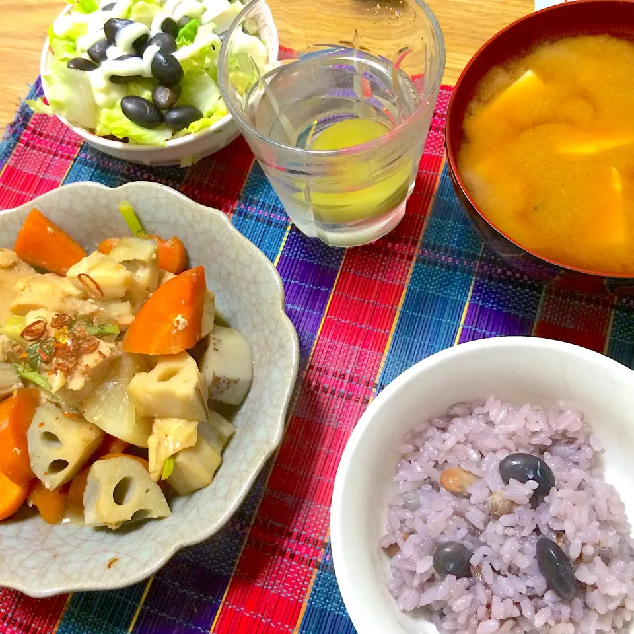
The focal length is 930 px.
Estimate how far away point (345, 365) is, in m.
0.34
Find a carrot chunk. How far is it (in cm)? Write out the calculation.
Position in the image: (170, 316)
Opposite edges: (138, 353), (204, 269)
Size in pixels = √((204 − 138)² + (353 − 269)²) = 107 px
True size ≈ 3.6 cm
Distance from the camera = focal length × true size ÷ size in pixels = 930 × 3.6 ÷ 107 = 31.3 cm
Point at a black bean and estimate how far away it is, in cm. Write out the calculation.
Position in the image: (556, 568)
Opposite edges: (541, 538), (570, 598)
Size in pixels = √((570 − 541)² + (598 − 538)²) = 67 px
True size ≈ 2.0 cm
Distance from the camera = focal length × true size ÷ size in pixels = 930 × 2.0 ÷ 67 = 27.8 cm
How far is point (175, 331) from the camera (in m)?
0.31
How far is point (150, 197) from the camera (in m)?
0.34
